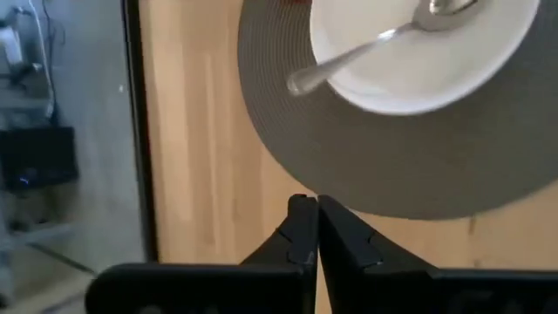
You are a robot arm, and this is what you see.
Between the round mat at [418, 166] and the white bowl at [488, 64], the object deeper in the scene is the round mat.
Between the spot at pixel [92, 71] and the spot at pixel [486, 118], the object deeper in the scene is the spot at pixel [92, 71].
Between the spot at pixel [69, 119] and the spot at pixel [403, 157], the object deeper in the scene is the spot at pixel [69, 119].
